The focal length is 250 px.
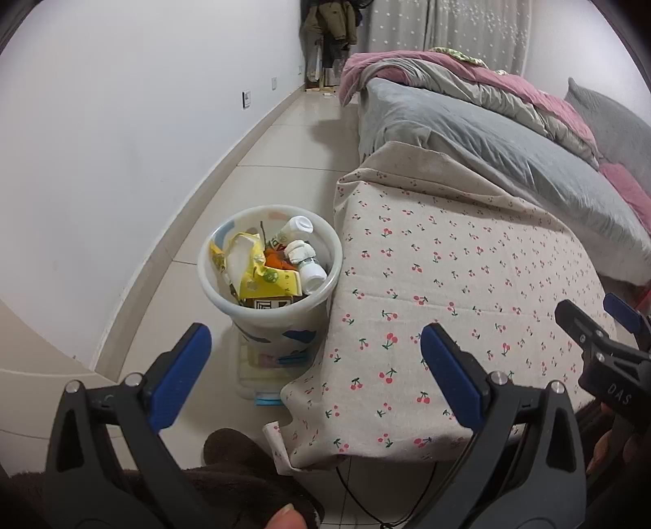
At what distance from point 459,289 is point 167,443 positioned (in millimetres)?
624

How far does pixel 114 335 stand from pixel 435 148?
784 mm

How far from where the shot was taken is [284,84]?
1569mm

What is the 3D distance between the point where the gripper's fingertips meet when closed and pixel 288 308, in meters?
0.130

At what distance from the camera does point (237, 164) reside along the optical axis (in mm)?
1078

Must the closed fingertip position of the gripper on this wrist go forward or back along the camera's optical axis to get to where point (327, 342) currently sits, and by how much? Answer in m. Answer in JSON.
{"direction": "forward", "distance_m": 0.110}

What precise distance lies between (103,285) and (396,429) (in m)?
0.627

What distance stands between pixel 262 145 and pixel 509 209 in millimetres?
1193

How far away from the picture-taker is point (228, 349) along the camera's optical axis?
527 mm

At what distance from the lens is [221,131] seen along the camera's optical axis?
2.930 ft

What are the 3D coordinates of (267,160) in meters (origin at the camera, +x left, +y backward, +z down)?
(0.222, -1.109, -0.451)

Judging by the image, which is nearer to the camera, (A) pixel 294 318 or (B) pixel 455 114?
(A) pixel 294 318

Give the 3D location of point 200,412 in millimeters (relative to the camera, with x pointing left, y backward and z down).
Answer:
(244, -419, 337)

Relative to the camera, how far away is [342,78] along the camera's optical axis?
105.0 cm

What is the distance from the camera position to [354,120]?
1563 mm

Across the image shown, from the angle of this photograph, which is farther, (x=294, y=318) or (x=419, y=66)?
(x=419, y=66)

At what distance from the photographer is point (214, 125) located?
827mm

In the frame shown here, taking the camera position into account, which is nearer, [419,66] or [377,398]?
[377,398]

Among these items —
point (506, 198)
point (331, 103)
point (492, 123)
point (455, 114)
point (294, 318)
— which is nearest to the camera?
point (294, 318)

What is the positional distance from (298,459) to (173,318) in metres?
0.522

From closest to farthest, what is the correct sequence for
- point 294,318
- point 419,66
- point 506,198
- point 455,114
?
point 294,318, point 506,198, point 455,114, point 419,66

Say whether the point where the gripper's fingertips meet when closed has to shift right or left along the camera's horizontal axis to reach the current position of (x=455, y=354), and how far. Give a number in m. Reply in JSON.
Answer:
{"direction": "right", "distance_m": 0.052}

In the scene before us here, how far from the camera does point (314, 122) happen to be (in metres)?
1.492

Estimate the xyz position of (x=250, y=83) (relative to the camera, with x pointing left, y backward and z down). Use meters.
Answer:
(0.329, -1.035, -0.883)

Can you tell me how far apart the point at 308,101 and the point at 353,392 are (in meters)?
2.283

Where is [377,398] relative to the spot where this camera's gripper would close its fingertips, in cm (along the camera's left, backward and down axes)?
(-5.6, -5.9, 9.1)

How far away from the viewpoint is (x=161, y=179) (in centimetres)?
60.3
